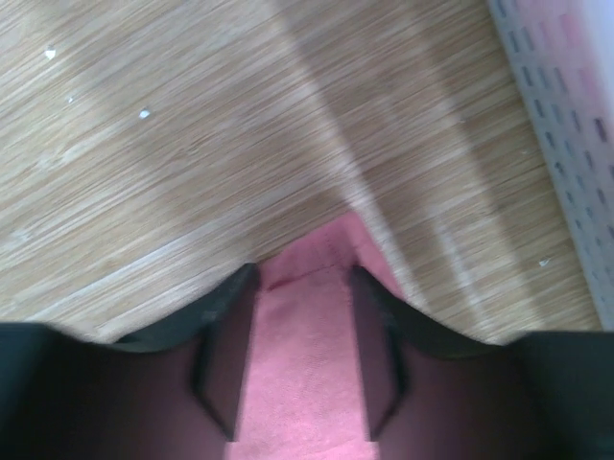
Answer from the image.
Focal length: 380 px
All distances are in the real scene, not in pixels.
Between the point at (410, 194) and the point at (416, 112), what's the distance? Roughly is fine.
Roughly 0.03m in a straight line.
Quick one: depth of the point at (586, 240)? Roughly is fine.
Roughly 0.13m from the viewpoint.
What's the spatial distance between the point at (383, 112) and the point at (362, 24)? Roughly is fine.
roughly 0.03m
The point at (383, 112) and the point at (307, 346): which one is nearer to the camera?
The point at (383, 112) is closest.
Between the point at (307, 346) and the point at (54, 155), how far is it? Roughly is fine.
About 0.13m, straight-line.
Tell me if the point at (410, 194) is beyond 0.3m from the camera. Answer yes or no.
no
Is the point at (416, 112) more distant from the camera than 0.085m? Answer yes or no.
yes
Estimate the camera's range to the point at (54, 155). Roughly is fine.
The depth is 0.14m.
